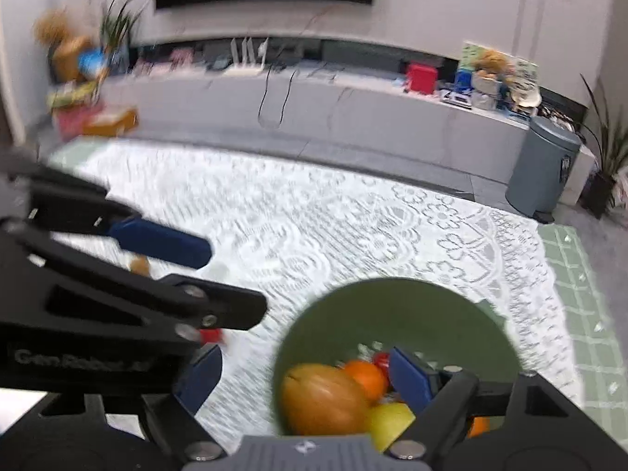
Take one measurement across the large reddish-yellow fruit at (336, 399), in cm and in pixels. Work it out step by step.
Actual size ≈ 5.7 cm
Edge pixels: (281, 399), (367, 399)
Apparent size = 367 − 281 = 86 px
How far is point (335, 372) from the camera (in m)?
0.23
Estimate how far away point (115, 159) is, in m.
0.63
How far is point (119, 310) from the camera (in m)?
0.07
